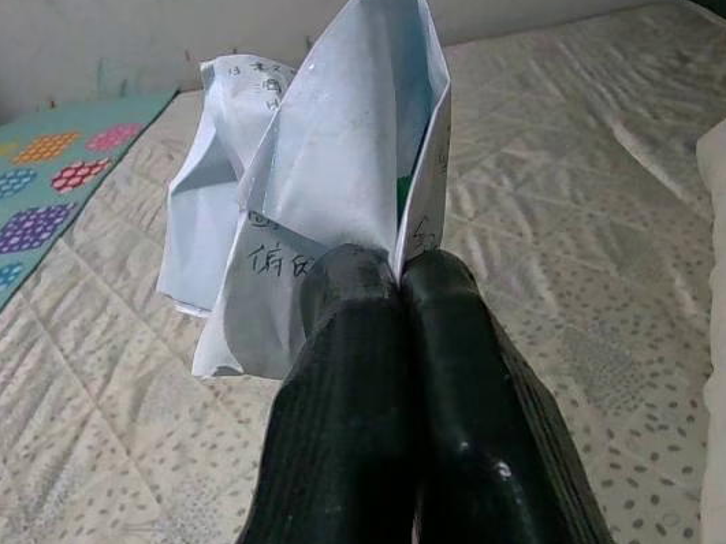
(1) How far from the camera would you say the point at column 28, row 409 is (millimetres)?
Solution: ~614 millimetres
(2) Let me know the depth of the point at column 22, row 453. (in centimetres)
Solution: ~56.6 centimetres
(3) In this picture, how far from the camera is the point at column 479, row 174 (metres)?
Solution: ~0.822 metres
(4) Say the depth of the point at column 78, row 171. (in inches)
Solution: ~43.3 inches
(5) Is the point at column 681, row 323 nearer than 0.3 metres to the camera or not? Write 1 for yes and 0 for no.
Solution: 0
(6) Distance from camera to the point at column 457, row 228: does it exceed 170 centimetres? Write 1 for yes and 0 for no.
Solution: 0
